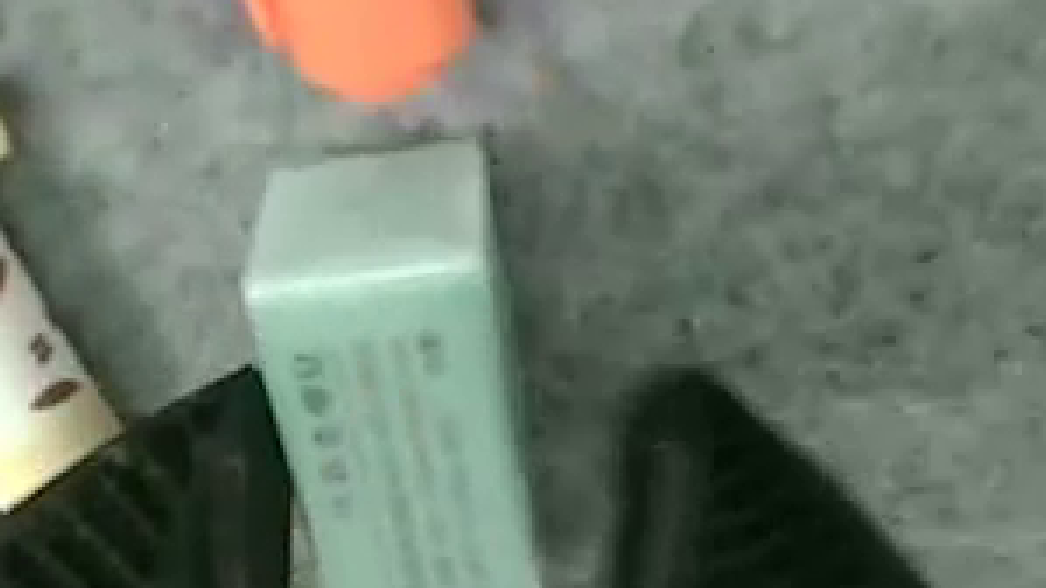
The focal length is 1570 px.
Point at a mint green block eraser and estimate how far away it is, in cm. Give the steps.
Pixel: (372, 278)
Edges: (313, 534), (527, 501)
Apparent span = sqrt((527 - 313)**2 + (534 - 501)**2) = 217 px
Actual span ~ 1.5 cm
Depth = focal length * actual span / apparent span = 1570 * 1.5 / 217 = 10.9 cm
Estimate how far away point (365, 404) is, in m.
0.104
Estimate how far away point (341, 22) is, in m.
0.096
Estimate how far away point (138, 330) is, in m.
0.120
